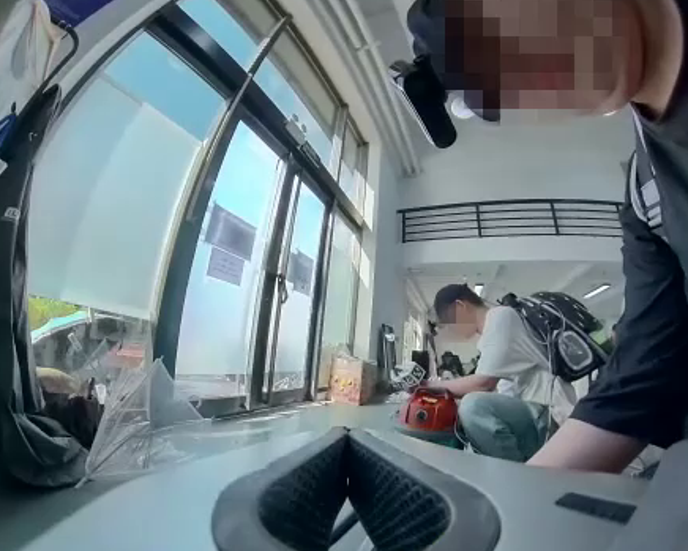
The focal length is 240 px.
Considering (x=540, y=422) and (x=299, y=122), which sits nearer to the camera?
(x=540, y=422)

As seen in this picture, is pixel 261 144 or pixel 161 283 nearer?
pixel 161 283

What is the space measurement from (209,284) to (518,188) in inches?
213.52

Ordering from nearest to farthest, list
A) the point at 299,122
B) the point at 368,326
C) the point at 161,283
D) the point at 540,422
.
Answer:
the point at 540,422
the point at 161,283
the point at 299,122
the point at 368,326

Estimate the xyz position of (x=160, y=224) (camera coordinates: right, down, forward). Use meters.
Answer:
(-1.111, -0.341, 1.261)

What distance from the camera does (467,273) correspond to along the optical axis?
4.609 meters

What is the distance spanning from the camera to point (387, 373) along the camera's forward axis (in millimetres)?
3442

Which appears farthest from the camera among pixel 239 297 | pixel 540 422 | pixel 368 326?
pixel 368 326

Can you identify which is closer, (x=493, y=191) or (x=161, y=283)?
(x=161, y=283)

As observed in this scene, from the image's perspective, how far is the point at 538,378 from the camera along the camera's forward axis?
2.243 feet

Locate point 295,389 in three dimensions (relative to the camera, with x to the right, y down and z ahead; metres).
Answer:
(-0.492, 1.136, 2.202)

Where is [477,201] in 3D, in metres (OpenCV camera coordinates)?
(2.640, -1.548, 4.423)

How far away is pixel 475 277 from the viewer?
4.702 metres

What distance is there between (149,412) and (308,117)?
3.297 m

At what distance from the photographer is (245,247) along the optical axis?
182.9cm

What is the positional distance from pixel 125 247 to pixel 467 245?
4.758 metres

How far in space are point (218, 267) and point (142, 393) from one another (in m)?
1.018

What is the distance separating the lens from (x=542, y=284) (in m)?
4.367

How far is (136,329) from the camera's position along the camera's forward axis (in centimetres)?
106.3

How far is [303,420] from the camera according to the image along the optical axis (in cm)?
164.8

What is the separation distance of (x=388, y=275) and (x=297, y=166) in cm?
242.0

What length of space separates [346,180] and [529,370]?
3.478 meters

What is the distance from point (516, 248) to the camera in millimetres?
3829
